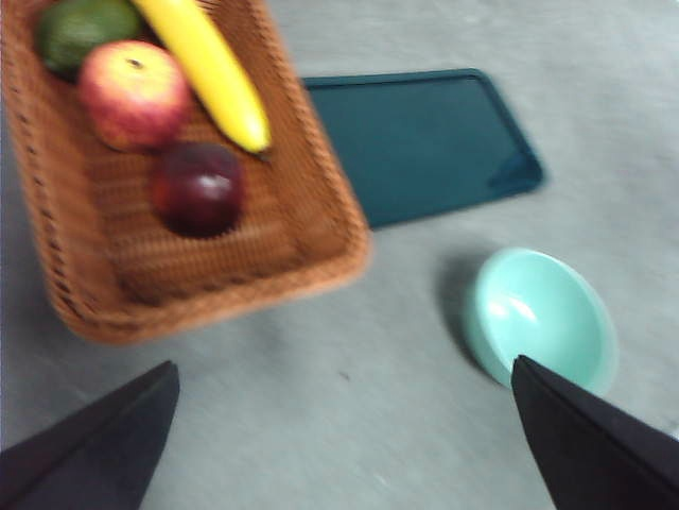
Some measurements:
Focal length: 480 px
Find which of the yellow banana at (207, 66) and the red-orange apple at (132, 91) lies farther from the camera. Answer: The yellow banana is the farther one.
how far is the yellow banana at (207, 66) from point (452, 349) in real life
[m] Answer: approx 0.294 metres
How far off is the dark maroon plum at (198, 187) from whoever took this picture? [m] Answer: It's 0.307 metres away.
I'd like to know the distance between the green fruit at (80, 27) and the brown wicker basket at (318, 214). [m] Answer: Estimated: 0.207 metres.
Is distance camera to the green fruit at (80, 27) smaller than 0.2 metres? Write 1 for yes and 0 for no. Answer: 0
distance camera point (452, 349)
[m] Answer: Depth: 0.399 metres.
